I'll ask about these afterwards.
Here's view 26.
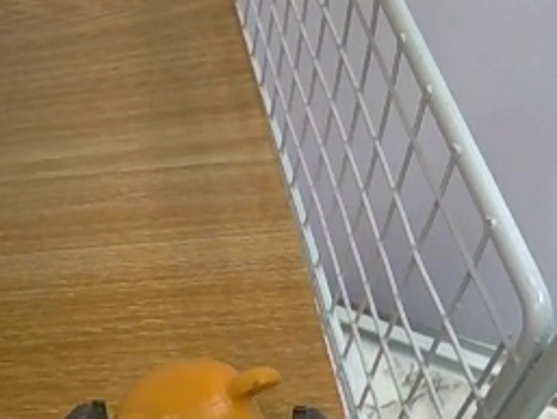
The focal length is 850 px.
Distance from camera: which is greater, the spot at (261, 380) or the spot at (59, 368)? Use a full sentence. Between the spot at (261, 380) and the spot at (59, 368), the one lying at greater depth is the spot at (59, 368).
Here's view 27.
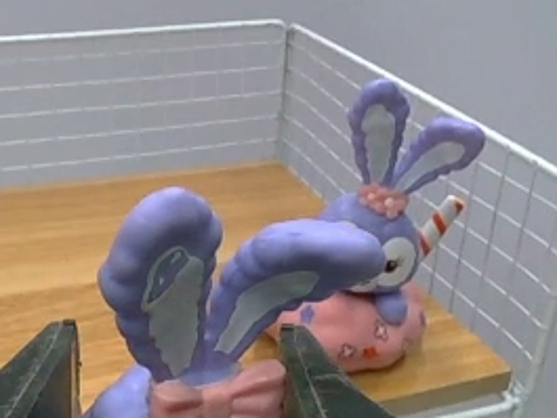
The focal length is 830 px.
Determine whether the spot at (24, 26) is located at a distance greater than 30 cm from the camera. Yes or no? yes
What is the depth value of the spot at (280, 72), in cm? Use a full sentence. The spot at (280, 72) lies at roughly 40.6 cm from the camera.
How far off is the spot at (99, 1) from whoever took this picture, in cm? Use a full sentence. The spot at (99, 1) sits 55.2 cm from the camera.
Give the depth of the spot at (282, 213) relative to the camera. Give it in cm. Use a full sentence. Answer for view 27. The z-distance from the camera to the spot at (282, 213) is 37.1 cm.
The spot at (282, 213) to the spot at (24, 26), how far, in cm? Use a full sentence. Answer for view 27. The 3D distance between the spot at (282, 213) and the spot at (24, 26) comes to 28.7 cm.
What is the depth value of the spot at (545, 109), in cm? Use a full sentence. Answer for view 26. The image puts the spot at (545, 109) at a depth of 43.2 cm.
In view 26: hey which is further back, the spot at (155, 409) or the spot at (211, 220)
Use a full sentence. Checking the spot at (155, 409) against the spot at (211, 220), the farther from the camera turns out to be the spot at (211, 220).
